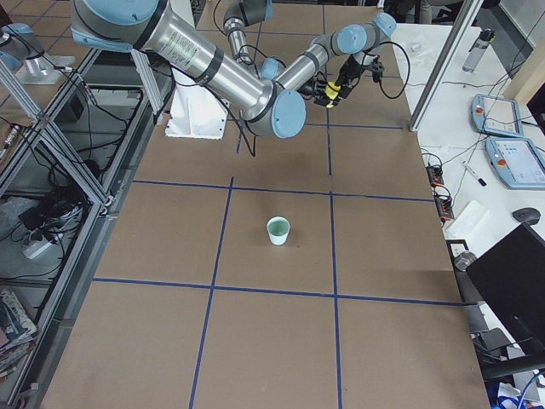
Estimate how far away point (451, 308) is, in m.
0.979
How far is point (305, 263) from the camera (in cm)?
106.8
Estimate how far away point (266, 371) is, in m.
0.885
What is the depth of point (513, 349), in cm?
98.1
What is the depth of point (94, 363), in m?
0.898
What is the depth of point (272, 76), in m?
1.203
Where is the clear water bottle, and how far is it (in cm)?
(487, 35), 174.3 cm
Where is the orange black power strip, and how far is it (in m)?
(441, 197), 1.300 m
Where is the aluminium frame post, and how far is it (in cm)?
(467, 14), 101.6 cm
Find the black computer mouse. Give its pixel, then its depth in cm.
(531, 216), 127.6 cm
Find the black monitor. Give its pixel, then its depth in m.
(509, 274), 0.827 m
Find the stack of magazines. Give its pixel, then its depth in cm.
(18, 331), 152.4 cm
